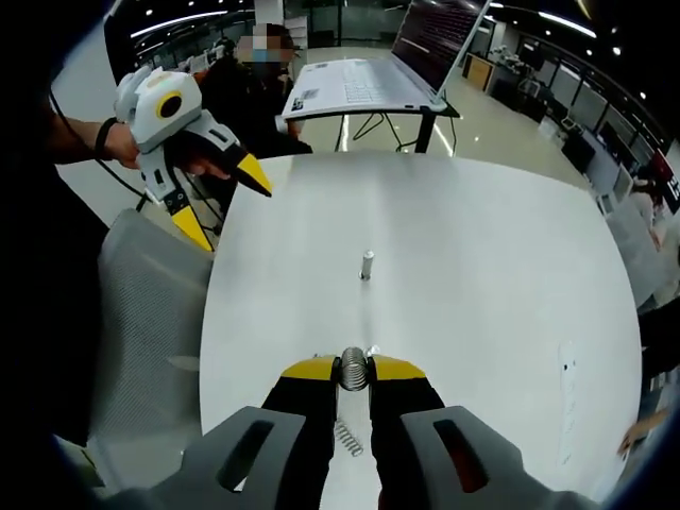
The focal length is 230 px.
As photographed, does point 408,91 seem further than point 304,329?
Yes

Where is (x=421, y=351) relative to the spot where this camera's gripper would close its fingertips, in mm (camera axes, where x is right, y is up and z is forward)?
(86, -52, 129)

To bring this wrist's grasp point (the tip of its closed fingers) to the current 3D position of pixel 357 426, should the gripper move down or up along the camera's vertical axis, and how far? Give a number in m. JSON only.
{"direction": "down", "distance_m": 0.133}

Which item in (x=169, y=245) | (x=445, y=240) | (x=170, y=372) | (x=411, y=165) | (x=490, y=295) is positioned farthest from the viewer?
(x=411, y=165)

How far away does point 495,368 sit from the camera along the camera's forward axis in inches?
9.28

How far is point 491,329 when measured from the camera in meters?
0.26

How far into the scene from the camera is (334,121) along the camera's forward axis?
1.96 m

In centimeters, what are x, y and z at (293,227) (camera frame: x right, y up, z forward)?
(-8.5, 5.0, 34.0)

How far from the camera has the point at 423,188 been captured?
0.39 m

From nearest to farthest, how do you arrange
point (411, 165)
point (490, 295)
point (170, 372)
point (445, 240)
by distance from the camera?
point (170, 372) → point (490, 295) → point (445, 240) → point (411, 165)

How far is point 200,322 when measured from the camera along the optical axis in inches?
10.66

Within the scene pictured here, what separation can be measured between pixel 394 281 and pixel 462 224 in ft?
0.55

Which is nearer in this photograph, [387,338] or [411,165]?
[387,338]

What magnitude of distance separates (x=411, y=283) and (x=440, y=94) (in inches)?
11.52

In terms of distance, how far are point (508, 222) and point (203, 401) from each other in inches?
23.29

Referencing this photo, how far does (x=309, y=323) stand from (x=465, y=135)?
8.441 ft

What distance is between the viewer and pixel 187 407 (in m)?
0.20

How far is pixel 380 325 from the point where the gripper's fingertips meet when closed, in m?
0.15

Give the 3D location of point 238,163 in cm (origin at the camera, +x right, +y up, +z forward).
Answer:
(-10.7, 9.4, 18.5)

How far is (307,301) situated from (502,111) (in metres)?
4.48

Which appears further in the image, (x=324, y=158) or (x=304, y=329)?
(x=324, y=158)

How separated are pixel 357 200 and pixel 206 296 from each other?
0.952 feet

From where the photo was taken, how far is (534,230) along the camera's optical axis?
0.35m

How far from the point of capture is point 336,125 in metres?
1.91

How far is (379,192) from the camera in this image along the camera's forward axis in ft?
1.24

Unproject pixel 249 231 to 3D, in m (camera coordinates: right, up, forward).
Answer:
(-0.162, 0.047, 0.338)

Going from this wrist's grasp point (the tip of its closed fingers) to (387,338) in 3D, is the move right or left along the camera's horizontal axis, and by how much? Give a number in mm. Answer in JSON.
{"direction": "right", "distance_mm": 44}
